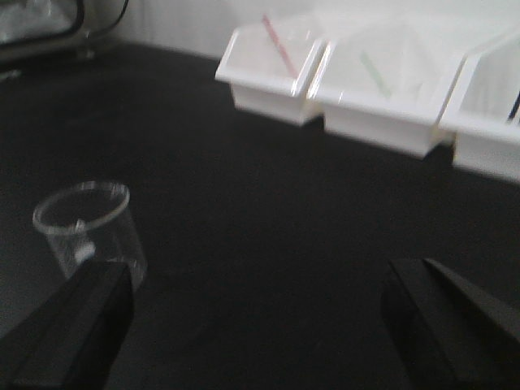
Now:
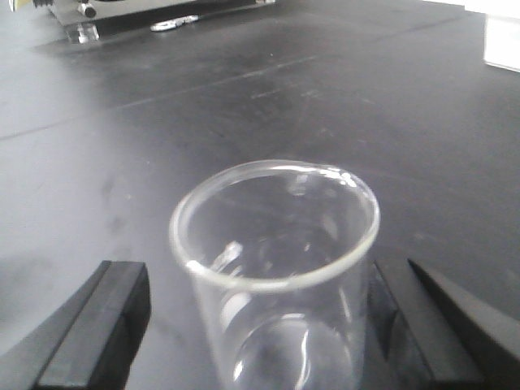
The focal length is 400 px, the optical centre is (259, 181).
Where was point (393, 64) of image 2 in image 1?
[179, 110]
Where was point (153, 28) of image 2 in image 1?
out of view
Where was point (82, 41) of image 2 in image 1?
out of view
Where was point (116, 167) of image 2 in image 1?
out of view
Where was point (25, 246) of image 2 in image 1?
out of view
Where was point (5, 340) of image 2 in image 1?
out of view
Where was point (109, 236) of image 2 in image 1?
out of view
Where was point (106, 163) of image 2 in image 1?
out of view
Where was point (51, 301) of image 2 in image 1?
out of view
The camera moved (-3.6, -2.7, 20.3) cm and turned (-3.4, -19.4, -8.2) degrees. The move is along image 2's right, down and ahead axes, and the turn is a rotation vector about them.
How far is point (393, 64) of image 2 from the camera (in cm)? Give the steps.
Same point in image 1: (179, 110)
Lens distortion: small
Corrected for the turn = (179, 110) rotated by (3.4, 19.4, 8.2) degrees = (328, 85)
Shift in x = 328 − 393 = -65 px
Pixels from centre = 328 − 259 = 69 px
Depth = (focal length × move right − pixels from centre × move ahead) / shift = (400 × (-3.6) − 69 × 20.3) / (-65) = (-1440 − 1400.7) / (-65) = -2840.7 / (-65) = 43.7 cm
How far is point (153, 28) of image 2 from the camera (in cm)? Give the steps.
Same point in image 1: out of view, so can't triangulate
Depth ≈ 71.1 cm
